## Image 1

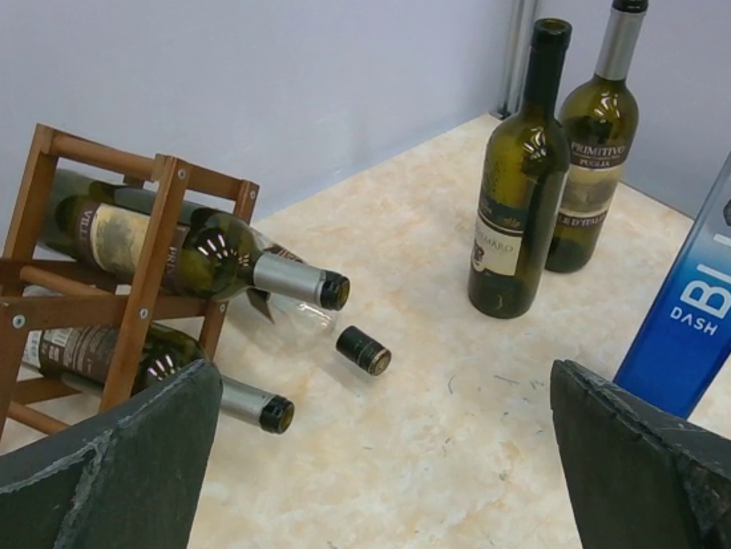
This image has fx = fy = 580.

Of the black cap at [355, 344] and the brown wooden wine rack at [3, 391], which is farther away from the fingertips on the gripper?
black cap

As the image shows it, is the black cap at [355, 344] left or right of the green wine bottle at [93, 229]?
right

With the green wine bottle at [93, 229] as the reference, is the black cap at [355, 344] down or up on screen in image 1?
down

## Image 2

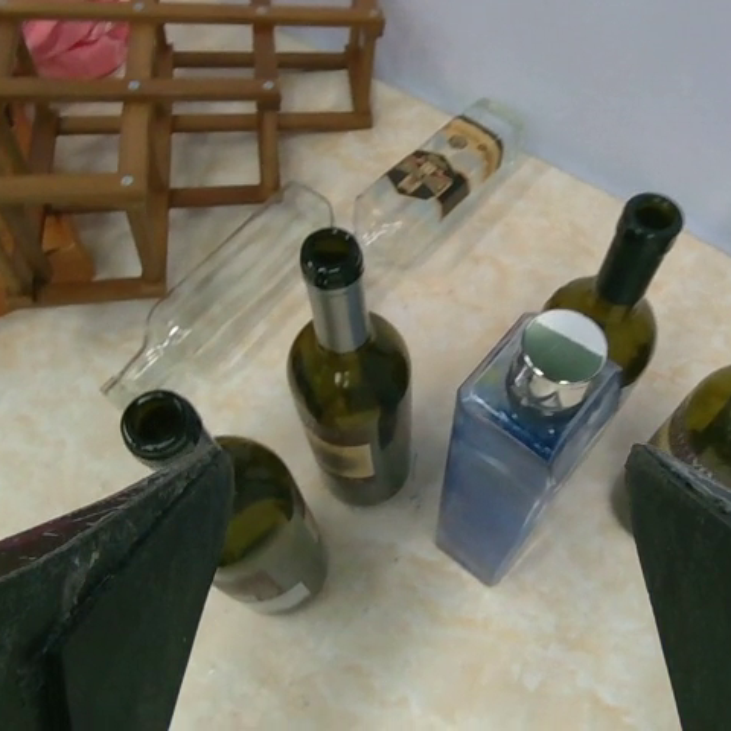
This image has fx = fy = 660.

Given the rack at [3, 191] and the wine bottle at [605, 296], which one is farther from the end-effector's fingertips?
rack

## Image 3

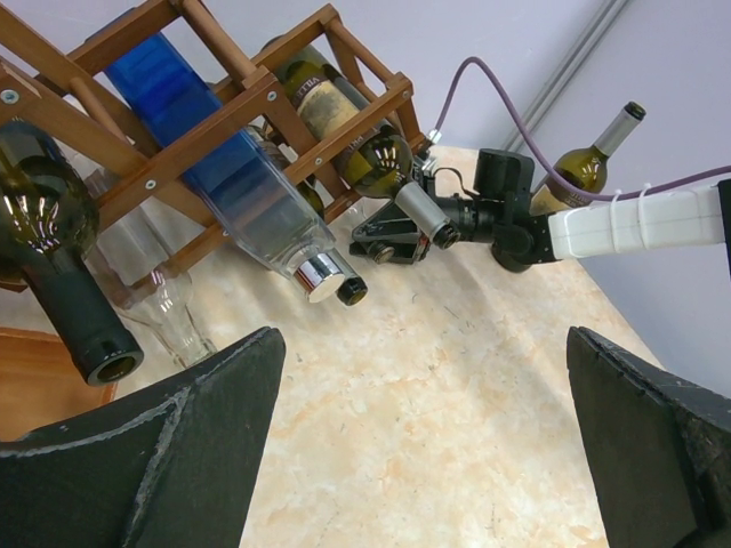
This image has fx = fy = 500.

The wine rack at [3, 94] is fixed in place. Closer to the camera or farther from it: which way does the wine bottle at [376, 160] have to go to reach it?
closer

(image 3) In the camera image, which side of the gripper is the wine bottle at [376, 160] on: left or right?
left

